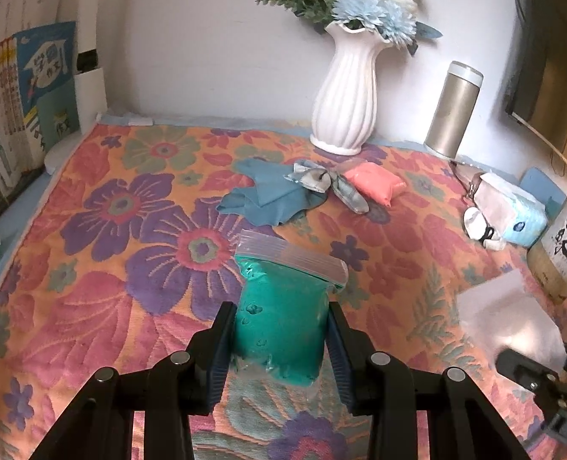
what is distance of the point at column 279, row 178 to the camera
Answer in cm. The camera is 23.2cm from the point at column 279, row 178.
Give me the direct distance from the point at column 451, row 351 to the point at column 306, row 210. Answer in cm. Around 16.5cm.
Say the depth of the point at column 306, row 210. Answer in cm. Maybe 22.7cm.
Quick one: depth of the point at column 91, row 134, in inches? Looks like 9.8in.
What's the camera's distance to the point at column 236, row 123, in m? About 0.350m from the camera.
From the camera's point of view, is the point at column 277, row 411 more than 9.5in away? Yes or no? no
